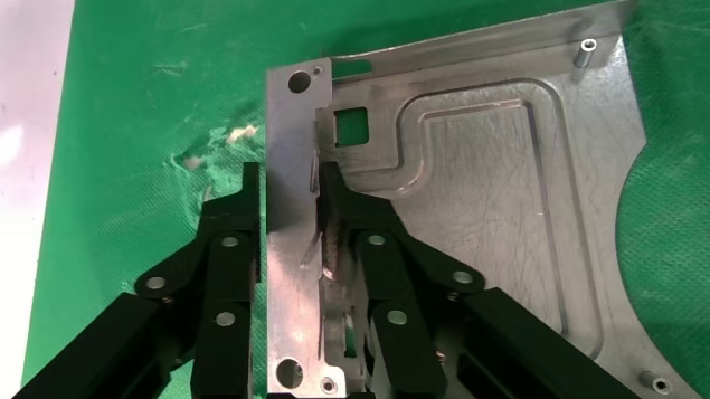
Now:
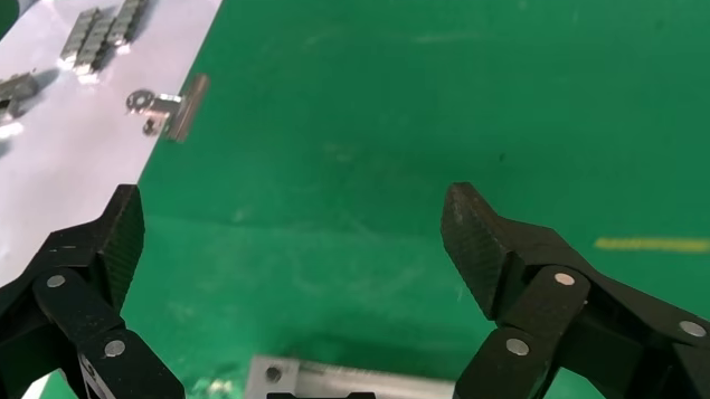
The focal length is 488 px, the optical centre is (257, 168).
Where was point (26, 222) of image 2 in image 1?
[12, 68]
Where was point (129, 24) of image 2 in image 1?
out of view
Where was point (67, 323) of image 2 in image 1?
on the gripper
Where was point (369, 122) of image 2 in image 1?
out of view
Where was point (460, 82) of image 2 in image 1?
out of view
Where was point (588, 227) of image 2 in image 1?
out of view
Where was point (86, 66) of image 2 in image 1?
out of view
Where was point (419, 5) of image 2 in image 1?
out of view
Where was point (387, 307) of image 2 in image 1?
out of view
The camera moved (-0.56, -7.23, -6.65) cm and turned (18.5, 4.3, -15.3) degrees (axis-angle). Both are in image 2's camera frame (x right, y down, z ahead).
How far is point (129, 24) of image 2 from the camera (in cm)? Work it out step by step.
In image 1: out of view, so can't triangulate
Depth ≈ 72.2 cm
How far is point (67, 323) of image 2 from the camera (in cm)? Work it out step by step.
In image 1: it moves with the camera, so can't triangulate
Depth ≈ 9.4 cm
